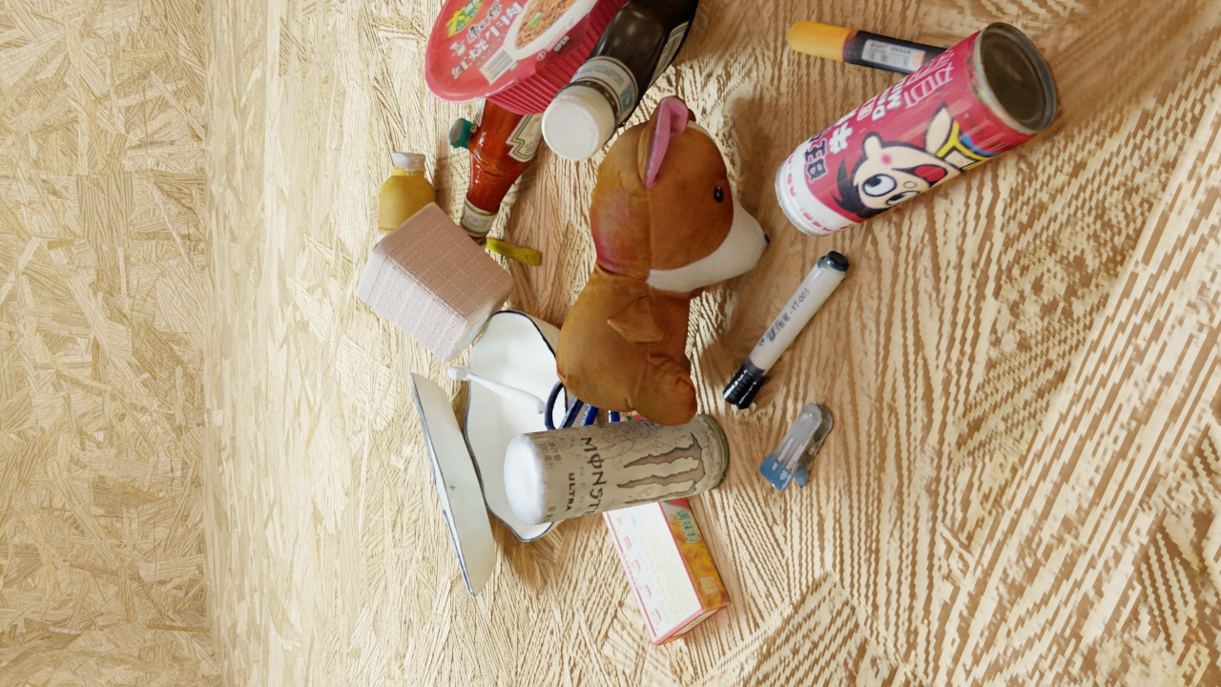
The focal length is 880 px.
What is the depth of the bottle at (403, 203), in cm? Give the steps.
Edges: (392, 152), (388, 233)
True span ≈ 9.3 cm
Span in the image = √((392 - 388)² + (233 - 152)²) = 81 px
Distance from the camera = focal length × true span / span in the image = 880 × 9.3 / 81 = 101.0 cm
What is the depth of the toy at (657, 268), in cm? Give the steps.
Edges: (676, 96), (603, 410)
True span ≈ 20.4 cm
Span in the image = √((676 - 603)² + (410 - 96)²) = 322 px
Distance from the camera = focal length × true span / span in the image = 880 × 20.4 / 322 = 55.8 cm
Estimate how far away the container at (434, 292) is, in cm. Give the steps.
Edges: (375, 244), (480, 332)
True span ≈ 12.8 cm
Span in the image = √((480 - 375)² + (332 - 244)²) = 137 px
Distance from the camera = focal length × true span / span in the image = 880 × 12.8 / 137 = 82.2 cm
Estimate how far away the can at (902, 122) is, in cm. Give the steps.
Edges: (783, 213), (1044, 60)
True span ≈ 15.0 cm
Span in the image = √((1044 - 783)² + (213 - 60)²) = 303 px
Distance from the camera = focal length × true span / span in the image = 880 × 15.0 / 303 = 43.6 cm
